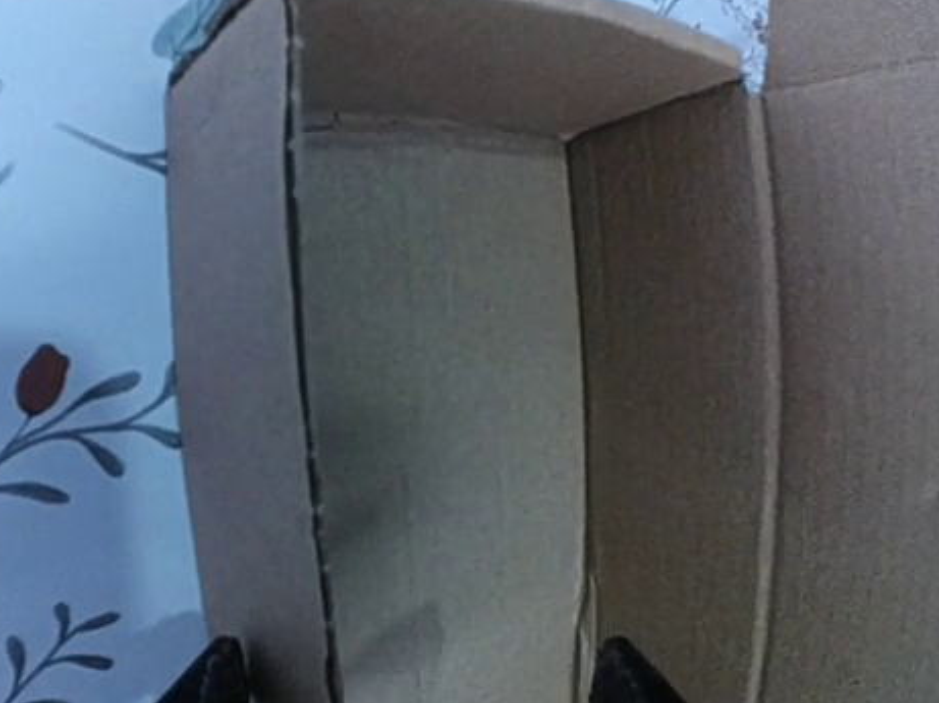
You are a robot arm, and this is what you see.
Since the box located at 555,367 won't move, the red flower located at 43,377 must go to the right in the image to meet it.
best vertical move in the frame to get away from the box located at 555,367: down
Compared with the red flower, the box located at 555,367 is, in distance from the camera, farther.
